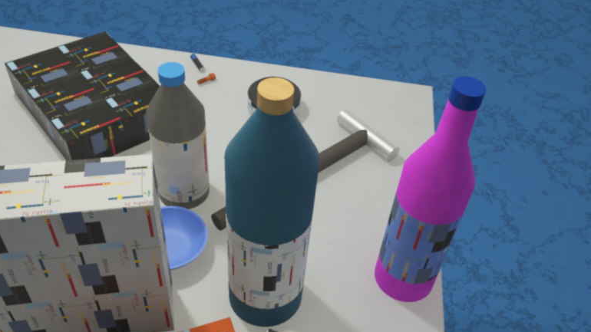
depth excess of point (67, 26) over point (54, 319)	183.1 centimeters.
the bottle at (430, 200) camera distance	58.1 centimeters.
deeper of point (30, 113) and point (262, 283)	Point (30, 113).
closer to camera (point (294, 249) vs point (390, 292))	Point (294, 249).
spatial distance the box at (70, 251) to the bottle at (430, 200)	34.4 centimeters.
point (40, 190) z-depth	51.5 centimeters.
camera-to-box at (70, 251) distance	53.5 centimeters.
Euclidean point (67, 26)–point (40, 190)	213.3 centimeters.
